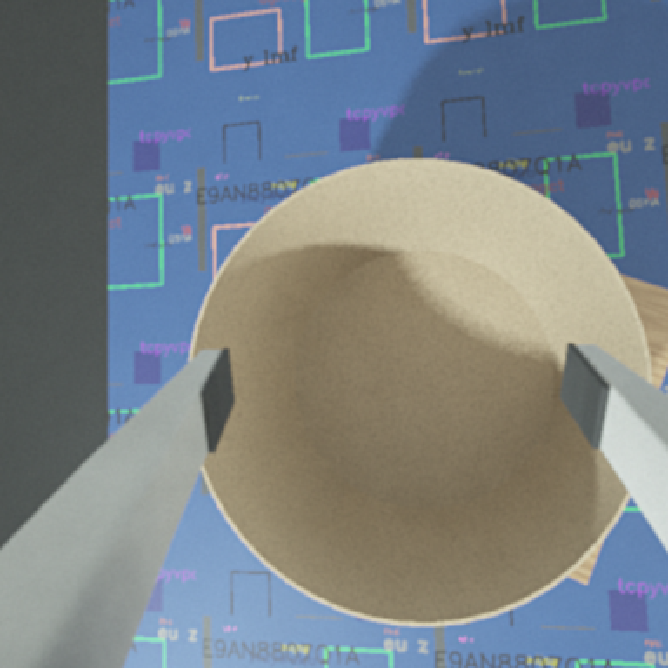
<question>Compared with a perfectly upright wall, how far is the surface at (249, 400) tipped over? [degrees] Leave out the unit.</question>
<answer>8</answer>
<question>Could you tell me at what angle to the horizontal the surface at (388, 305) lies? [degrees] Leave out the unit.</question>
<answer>0</answer>
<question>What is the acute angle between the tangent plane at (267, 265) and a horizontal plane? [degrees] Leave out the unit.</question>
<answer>87</answer>
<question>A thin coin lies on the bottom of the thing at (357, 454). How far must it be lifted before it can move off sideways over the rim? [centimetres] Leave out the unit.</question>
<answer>14.9</answer>
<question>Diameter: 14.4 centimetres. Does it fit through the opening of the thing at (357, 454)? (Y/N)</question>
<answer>Y</answer>
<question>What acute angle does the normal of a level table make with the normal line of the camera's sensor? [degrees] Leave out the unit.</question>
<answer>12</answer>
